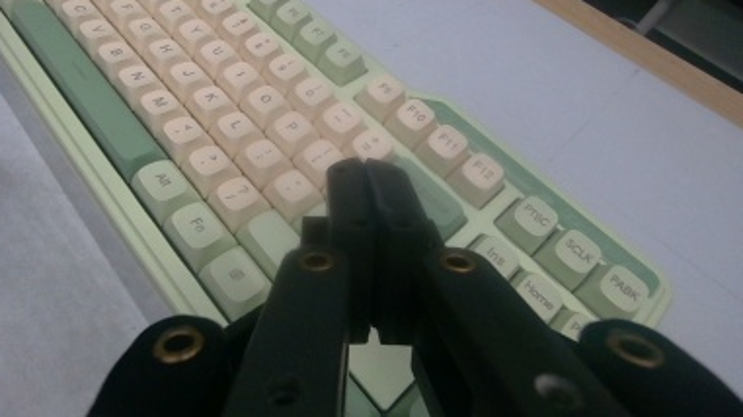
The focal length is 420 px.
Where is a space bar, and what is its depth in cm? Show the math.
Pixel: (129, 147)
Endpoints: (67, 96), (98, 73)
Span in the image = sqrt((98 - 67)^2 + (96 - 73)^2) = 39 px
Real span ≈ 1.6 cm
Depth = focal length * real span / span in the image = 420 * 1.6 / 39 = 17.2 cm
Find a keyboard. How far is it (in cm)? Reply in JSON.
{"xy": [203, 92], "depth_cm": 18.1}
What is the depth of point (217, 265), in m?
0.139
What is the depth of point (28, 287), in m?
0.153
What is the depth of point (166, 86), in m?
0.189
